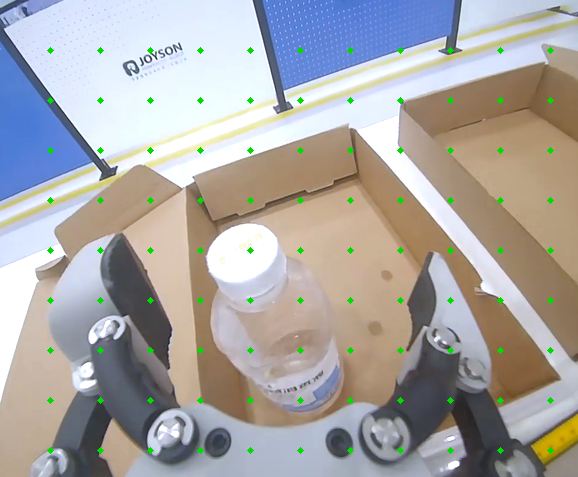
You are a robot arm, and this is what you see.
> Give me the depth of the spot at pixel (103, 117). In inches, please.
78.6
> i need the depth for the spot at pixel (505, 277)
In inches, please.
10.8
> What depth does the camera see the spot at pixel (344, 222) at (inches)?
13.8
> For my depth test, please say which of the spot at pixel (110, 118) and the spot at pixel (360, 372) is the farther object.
spot at pixel (110, 118)
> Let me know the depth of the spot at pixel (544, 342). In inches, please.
9.2
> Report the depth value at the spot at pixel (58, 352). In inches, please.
11.7
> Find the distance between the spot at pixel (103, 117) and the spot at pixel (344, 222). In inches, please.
91.8
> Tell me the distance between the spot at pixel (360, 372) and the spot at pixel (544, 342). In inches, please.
6.0
